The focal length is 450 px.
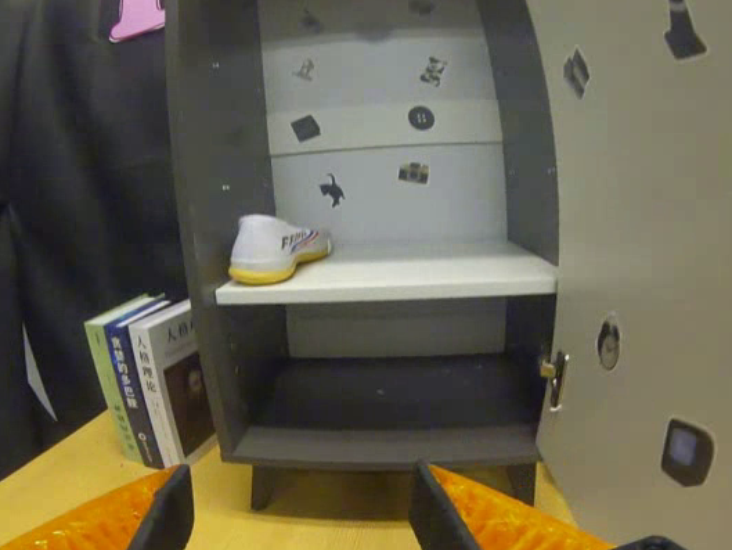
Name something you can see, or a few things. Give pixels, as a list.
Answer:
- dark grey shoe cabinet (222,194)
- white shelf (408,273)

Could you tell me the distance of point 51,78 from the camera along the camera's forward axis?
0.652m

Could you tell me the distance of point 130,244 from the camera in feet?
2.440

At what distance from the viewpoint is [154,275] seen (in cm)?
75.1

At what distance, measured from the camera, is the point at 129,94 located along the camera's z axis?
2.244 ft

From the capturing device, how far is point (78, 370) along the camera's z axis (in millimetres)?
755

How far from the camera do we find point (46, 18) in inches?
24.59

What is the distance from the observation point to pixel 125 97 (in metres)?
0.684

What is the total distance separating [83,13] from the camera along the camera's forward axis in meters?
0.629
